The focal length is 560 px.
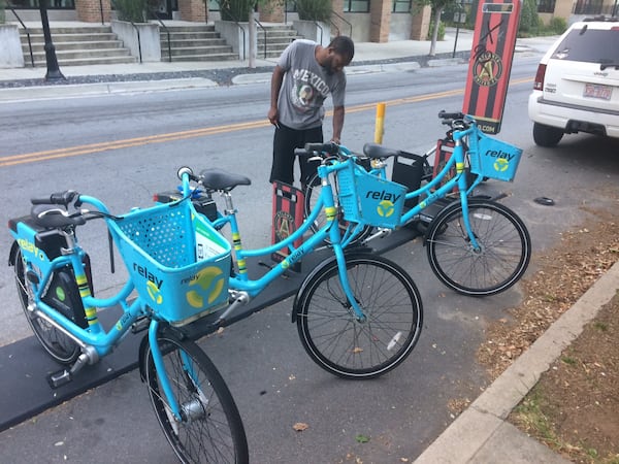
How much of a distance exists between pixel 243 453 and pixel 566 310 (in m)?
2.96

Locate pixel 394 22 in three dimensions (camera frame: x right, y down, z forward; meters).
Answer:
(4.44, -10.94, 29.06)

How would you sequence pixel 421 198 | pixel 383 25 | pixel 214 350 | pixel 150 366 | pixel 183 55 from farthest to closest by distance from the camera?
pixel 383 25
pixel 183 55
pixel 421 198
pixel 214 350
pixel 150 366

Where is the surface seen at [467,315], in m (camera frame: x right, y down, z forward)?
(1.23, 0.65, 4.33)

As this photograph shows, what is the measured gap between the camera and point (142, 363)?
2.74m

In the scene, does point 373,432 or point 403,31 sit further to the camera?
point 403,31

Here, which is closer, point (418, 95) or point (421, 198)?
point (421, 198)

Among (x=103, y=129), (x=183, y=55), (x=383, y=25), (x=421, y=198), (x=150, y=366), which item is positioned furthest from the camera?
(x=383, y=25)

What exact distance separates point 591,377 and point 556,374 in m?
0.22

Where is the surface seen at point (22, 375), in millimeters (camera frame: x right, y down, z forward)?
(-1732, 868, 3361)

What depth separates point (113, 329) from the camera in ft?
9.70

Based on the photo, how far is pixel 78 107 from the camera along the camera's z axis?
37.1ft

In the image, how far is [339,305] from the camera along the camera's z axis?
12.2 feet

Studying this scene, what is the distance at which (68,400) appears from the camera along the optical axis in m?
3.23

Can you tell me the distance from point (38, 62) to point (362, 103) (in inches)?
362

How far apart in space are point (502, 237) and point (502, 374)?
1550mm

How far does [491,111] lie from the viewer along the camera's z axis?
21.9 feet

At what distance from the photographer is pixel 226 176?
11.5 ft

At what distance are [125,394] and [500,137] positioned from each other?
27.7ft

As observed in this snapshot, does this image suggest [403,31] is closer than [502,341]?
No

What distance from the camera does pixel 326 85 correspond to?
193 inches

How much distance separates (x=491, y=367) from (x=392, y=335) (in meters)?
0.68

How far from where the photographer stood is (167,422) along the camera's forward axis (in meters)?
2.83
